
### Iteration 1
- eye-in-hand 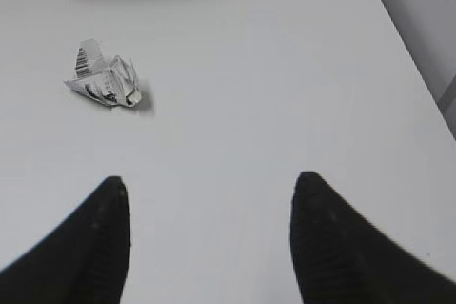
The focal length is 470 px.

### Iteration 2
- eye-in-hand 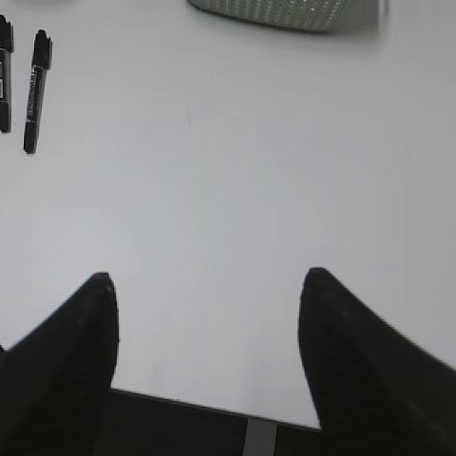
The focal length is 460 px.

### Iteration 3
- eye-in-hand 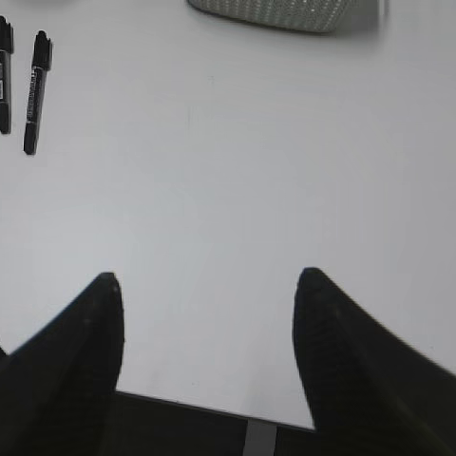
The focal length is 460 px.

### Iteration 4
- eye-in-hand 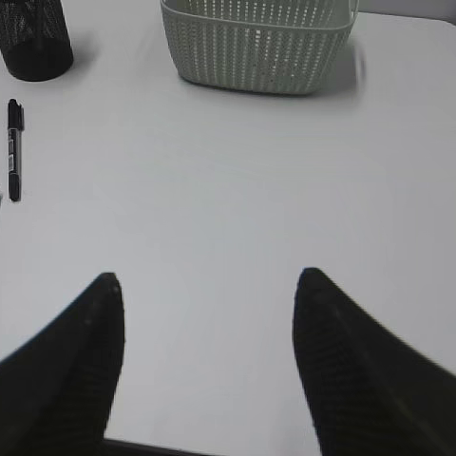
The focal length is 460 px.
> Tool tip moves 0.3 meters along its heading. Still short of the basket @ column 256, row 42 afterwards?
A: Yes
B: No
A: Yes
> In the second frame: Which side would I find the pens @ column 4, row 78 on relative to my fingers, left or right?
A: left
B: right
A: left
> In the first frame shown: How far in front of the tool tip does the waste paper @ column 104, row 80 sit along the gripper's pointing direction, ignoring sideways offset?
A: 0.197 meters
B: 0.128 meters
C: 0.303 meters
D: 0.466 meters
C: 0.303 meters
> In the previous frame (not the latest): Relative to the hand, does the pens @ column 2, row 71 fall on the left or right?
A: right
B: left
B: left
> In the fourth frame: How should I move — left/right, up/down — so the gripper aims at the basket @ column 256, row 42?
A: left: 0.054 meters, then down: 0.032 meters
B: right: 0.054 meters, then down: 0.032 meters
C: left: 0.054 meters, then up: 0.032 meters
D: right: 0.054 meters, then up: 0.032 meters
D: right: 0.054 meters, then up: 0.032 meters
